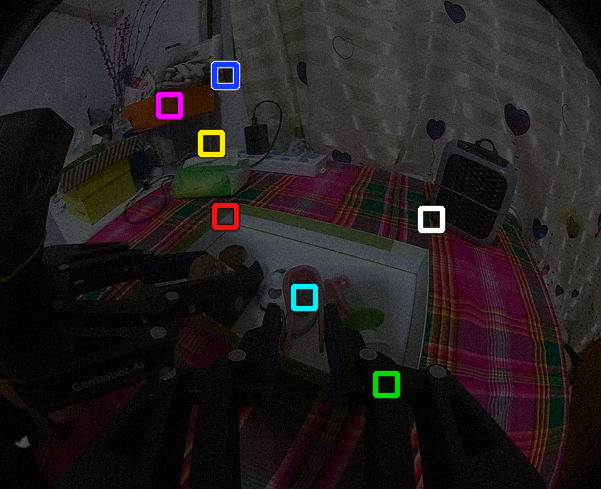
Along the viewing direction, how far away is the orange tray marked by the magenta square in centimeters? 38.6 cm
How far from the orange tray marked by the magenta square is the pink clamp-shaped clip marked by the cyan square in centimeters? 53.0 cm
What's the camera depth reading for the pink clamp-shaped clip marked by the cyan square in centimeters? 13.9 cm
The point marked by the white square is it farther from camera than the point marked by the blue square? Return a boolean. false
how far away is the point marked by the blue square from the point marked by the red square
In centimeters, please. 50.6 cm
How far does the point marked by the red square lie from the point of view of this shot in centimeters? 28.3 cm
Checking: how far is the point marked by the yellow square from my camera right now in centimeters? 59.6 cm
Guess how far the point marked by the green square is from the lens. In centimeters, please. 6.1 cm
